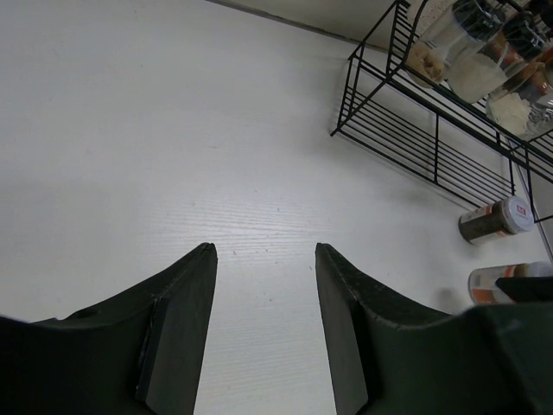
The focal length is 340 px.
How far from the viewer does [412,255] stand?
0.543m

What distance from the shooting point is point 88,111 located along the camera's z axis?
0.404 meters

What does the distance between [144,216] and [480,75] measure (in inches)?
18.85

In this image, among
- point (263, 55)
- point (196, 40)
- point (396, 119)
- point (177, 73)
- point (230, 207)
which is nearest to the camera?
point (230, 207)

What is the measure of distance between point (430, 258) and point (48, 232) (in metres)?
0.536

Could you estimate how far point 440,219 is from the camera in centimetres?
59.9

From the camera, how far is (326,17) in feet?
2.059

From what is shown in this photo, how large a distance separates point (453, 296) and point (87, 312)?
0.588 meters

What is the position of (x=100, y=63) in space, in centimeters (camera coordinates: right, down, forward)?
(-23.0, -19.2, 43.1)

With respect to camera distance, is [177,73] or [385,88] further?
[385,88]

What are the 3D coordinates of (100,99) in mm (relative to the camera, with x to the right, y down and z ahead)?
(-221, -139, 416)

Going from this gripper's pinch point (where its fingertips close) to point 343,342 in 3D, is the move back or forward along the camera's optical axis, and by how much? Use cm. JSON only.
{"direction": "back", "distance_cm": 6.2}

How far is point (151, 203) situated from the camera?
400mm

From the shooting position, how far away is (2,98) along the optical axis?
370 millimetres

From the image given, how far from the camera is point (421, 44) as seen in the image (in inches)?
17.23

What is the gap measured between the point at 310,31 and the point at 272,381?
0.587 meters

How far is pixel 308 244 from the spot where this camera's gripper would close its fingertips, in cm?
32.5

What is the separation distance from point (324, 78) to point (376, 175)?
0.197m

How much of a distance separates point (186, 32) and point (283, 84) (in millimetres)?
167

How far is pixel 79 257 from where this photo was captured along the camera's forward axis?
1.150 ft

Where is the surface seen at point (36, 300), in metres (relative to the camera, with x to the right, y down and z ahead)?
(-0.234, 0.085, 0.323)

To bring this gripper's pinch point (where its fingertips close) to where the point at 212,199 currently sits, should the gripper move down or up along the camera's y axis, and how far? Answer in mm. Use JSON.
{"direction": "up", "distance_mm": 33}

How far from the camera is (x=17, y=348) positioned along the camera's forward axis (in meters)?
0.041

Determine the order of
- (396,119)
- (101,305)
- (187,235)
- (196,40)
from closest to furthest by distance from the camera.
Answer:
(101,305) → (187,235) → (196,40) → (396,119)

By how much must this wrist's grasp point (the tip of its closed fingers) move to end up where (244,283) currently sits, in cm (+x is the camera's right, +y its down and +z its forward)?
(-3.6, 7.0, 26.5)

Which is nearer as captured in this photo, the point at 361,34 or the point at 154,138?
the point at 154,138

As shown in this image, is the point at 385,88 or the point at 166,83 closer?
the point at 166,83
